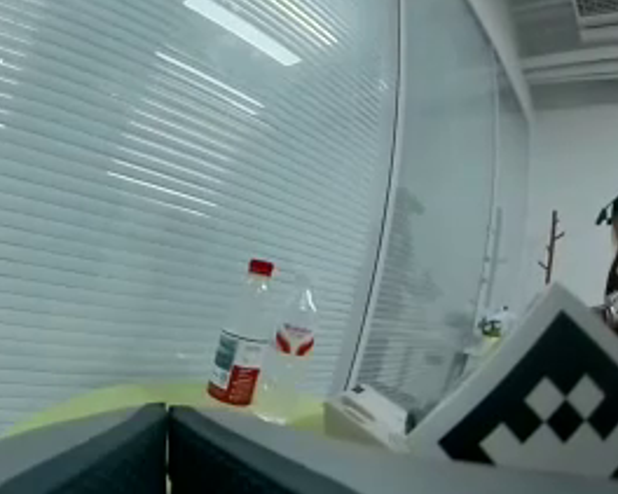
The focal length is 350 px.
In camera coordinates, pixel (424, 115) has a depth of 115.6 cm.
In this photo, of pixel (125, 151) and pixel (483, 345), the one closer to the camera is pixel (125, 151).
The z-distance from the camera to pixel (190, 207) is 56.4 cm.
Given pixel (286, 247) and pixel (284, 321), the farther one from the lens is pixel (286, 247).
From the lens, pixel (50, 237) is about 39.2 cm away.
